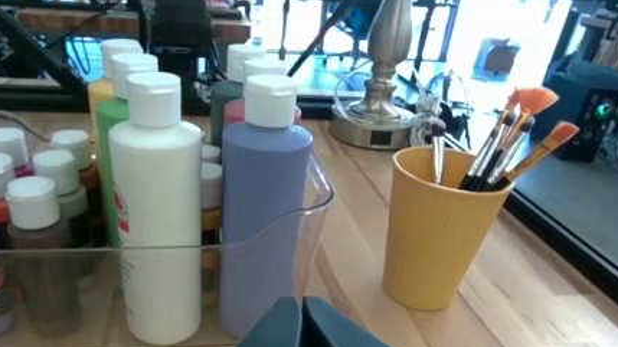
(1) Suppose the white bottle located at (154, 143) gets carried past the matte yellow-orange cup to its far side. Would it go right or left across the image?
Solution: right
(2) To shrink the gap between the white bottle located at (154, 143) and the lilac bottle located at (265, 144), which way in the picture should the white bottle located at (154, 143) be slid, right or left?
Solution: right
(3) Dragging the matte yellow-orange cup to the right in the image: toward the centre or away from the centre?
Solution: away from the centre
